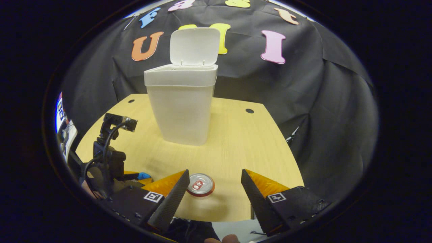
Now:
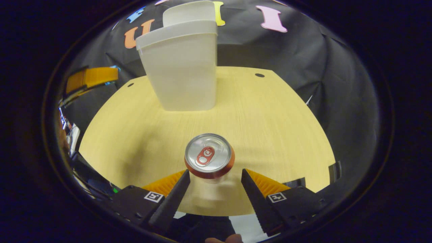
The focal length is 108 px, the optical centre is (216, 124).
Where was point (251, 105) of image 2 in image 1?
[235, 144]
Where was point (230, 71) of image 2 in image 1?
[224, 105]
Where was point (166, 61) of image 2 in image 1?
[170, 105]
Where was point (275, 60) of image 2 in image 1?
[267, 94]
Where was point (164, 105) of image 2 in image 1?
[164, 136]
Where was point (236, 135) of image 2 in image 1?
[219, 169]
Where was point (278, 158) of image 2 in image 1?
hidden
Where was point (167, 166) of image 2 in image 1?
hidden
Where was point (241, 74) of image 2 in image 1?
[233, 109]
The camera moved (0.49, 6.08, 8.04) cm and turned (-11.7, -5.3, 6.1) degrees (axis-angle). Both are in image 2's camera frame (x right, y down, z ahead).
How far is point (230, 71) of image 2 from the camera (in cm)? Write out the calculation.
Match in image 1: (224, 105)
Lens distortion: too large to triangulate
Depth by eye ≈ 53.1 cm
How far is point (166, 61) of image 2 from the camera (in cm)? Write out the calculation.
Match in image 1: (170, 105)
Lens distortion: too large to triangulate
Depth by eye ≈ 18.6 cm
